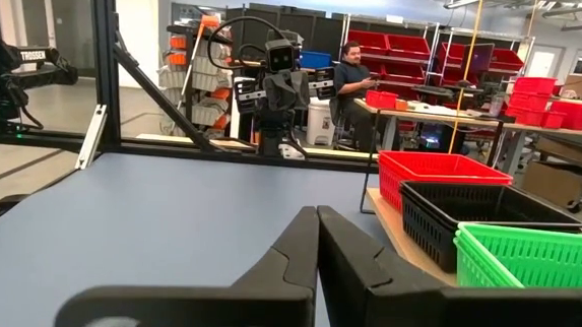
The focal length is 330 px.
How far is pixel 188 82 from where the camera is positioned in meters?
2.458

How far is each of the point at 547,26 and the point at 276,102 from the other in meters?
5.122

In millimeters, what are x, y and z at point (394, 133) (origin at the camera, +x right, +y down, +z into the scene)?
(881, -256, 2828)

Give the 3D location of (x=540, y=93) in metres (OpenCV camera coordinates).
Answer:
(1.847, -0.515, 2.455)

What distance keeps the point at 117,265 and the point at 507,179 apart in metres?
0.481

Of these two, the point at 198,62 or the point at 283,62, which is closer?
the point at 283,62

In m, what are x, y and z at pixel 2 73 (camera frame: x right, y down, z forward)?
(-0.584, -0.182, 0.643)

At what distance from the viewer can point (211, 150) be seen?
2.377ft

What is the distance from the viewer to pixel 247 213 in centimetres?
50.7

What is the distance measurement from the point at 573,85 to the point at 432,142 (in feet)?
4.177

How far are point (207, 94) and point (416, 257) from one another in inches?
101.67

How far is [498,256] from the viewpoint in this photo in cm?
27.7

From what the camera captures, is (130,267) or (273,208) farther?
(273,208)

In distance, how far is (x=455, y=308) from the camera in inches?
1.40

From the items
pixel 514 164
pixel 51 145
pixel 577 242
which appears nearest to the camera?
pixel 577 242

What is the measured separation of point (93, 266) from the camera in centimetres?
35.0

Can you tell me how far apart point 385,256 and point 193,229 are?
414 millimetres

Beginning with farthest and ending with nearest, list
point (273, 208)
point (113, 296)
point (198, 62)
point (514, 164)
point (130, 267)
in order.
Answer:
point (514, 164) → point (198, 62) → point (273, 208) → point (130, 267) → point (113, 296)

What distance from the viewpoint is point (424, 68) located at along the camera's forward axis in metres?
4.052

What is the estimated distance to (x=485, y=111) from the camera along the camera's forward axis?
2.794 meters

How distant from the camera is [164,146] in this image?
730 millimetres

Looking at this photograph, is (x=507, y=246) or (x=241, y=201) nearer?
(x=507, y=246)

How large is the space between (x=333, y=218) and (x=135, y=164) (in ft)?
2.109
